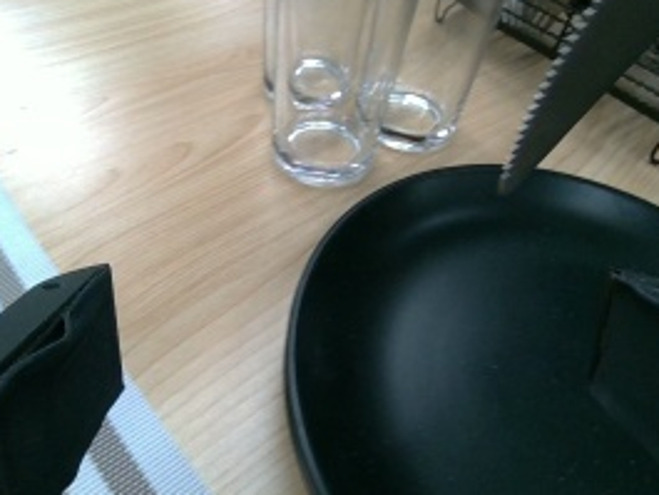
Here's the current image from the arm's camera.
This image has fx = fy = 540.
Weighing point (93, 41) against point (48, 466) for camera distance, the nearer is point (48, 466).
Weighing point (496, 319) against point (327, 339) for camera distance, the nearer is point (327, 339).
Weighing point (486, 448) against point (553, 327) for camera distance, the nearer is point (486, 448).
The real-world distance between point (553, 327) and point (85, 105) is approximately twenty-seven centimetres.
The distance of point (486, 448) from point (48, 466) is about sixteen centimetres.
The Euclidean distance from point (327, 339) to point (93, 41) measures twenty-eight centimetres.
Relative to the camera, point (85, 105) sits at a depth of thirty-one centimetres.
